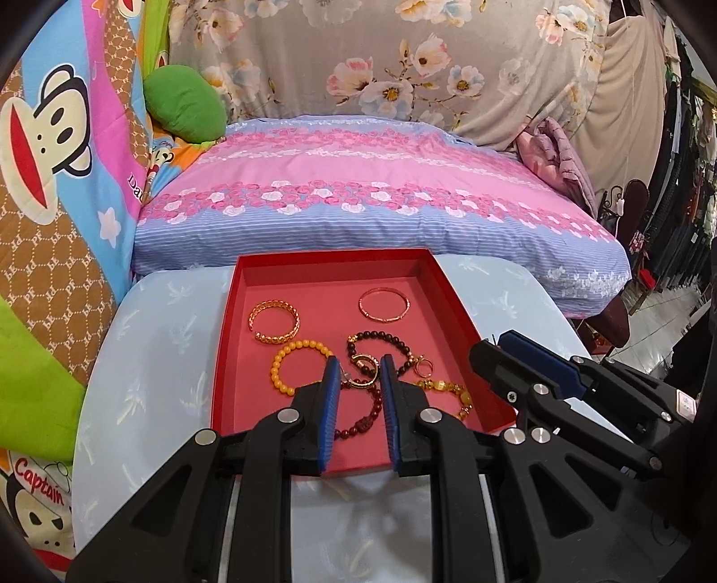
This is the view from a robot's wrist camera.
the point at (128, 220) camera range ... 0.33 m
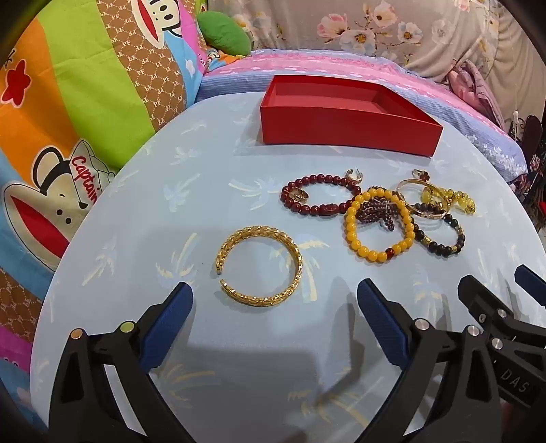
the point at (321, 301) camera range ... 0.12 m
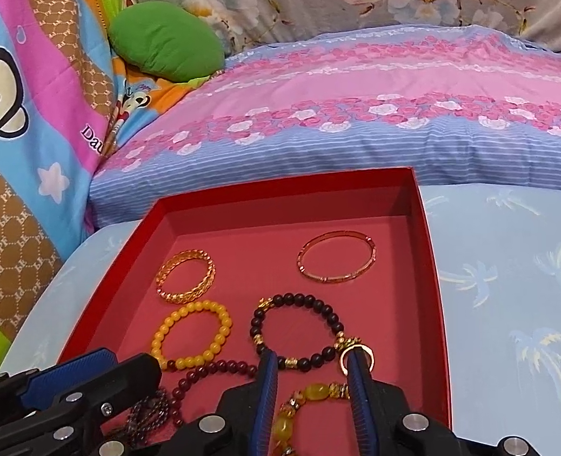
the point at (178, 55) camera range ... 0.77 m
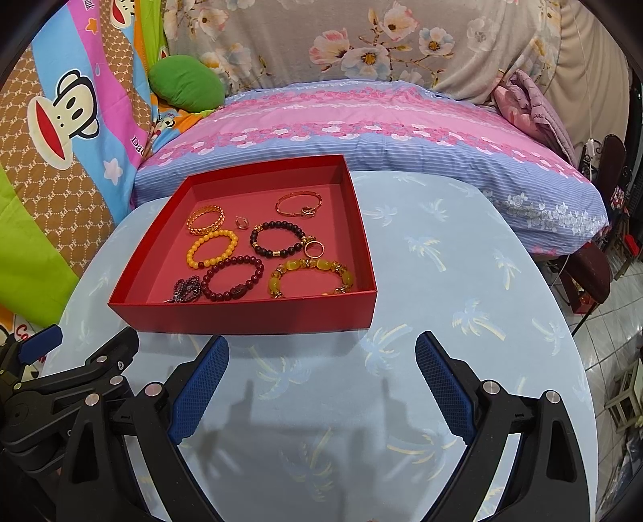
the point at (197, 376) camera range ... 0.07 m
